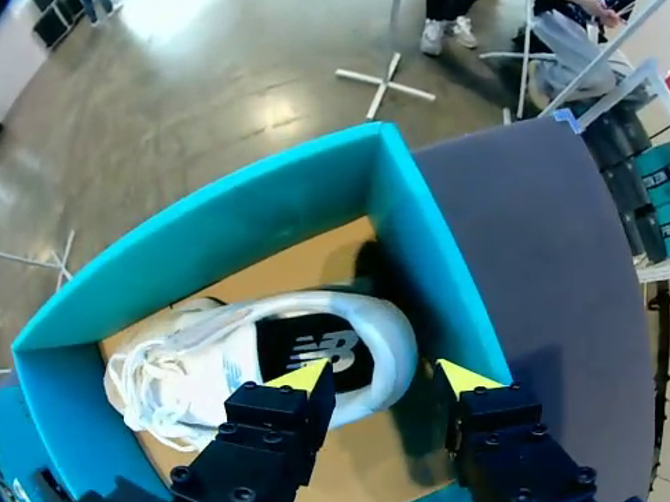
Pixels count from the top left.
Which sits in front relative to the camera, the surface at column 552, row 65 or the surface at column 175, row 262? Answer: the surface at column 175, row 262
Which sits in front relative to the camera, the surface at column 193, row 433 or the surface at column 434, row 81? Answer: the surface at column 193, row 433
Which sits in front relative to the camera, the surface at column 517, row 268 or the surface at column 490, row 118? Answer: the surface at column 517, row 268
